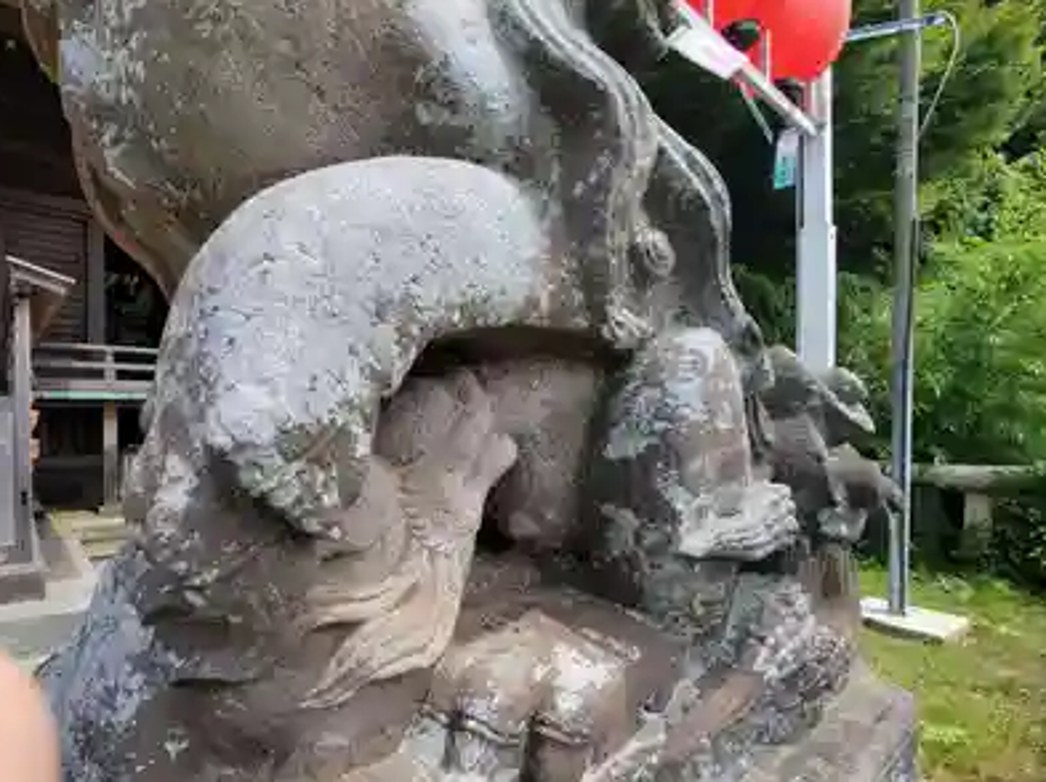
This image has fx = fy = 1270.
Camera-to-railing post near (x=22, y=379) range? 4.48 m.
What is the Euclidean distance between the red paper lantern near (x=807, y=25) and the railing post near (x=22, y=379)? 2.94 m.
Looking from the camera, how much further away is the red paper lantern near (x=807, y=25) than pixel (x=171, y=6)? 2.37 m.
